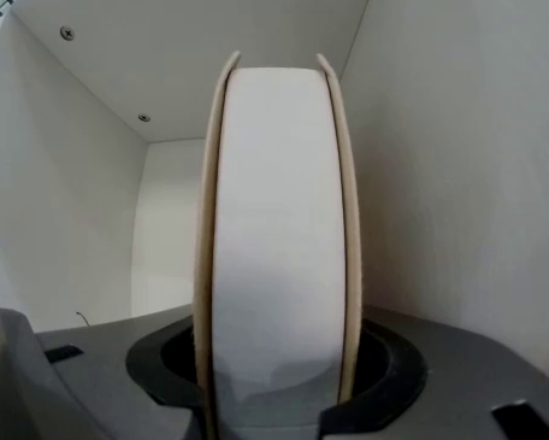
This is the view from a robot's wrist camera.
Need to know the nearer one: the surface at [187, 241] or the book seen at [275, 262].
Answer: book seen at [275, 262]
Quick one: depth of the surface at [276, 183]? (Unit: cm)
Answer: 6.5
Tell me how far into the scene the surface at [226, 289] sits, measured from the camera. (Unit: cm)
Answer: 6.3
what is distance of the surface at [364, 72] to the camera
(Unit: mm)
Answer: 92
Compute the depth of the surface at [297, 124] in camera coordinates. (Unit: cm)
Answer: 6.5
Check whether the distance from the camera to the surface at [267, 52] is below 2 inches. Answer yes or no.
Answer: No
